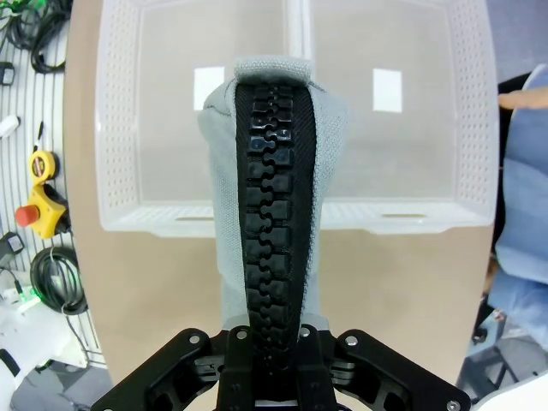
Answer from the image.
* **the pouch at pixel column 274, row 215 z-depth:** 8.9 centimetres
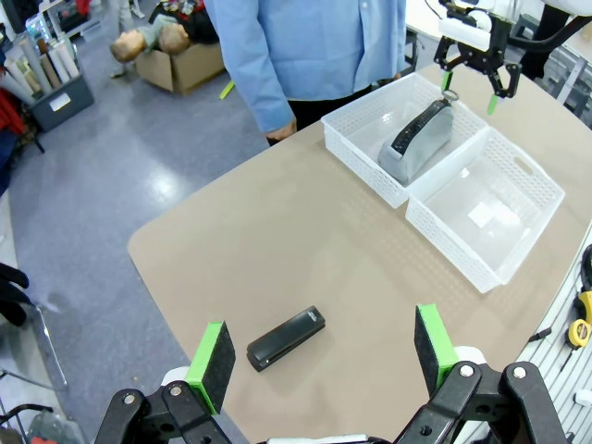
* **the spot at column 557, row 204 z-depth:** 49.8 centimetres
